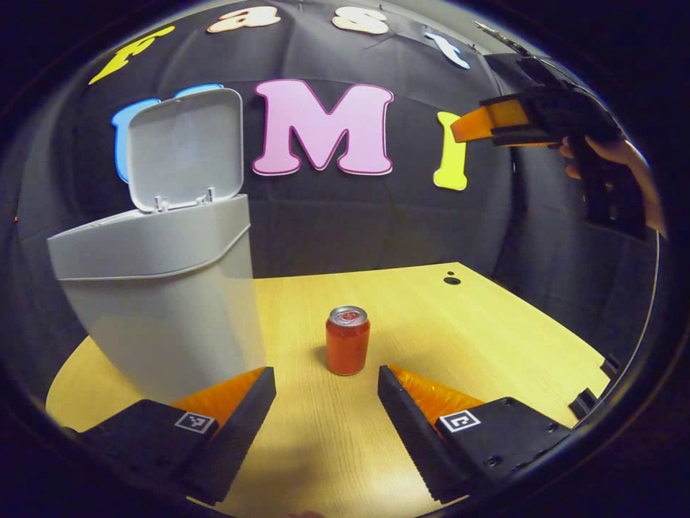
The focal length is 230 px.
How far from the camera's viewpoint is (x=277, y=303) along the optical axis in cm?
52.4

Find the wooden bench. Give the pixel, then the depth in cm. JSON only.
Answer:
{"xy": [484, 337], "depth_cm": 40.5}

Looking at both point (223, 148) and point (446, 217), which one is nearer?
point (223, 148)

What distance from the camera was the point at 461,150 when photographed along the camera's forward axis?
1.947 ft

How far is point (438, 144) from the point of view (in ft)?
1.868

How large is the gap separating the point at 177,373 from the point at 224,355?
0.203 ft

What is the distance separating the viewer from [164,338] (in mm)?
135

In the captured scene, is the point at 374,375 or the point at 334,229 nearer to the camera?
the point at 374,375

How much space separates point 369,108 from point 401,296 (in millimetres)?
564

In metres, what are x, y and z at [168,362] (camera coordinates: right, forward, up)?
(-0.163, 0.146, -0.110)

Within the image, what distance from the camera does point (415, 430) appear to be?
70 millimetres

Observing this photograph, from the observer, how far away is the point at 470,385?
28.6cm

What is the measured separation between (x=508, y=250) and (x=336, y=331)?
2.984ft

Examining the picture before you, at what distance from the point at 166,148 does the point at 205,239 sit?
0.778 ft

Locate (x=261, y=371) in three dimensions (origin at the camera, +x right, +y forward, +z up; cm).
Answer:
(-5.3, 12.6, -8.3)

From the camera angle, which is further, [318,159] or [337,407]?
[318,159]

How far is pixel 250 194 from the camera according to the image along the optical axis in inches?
20.24

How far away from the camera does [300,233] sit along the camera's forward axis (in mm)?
608
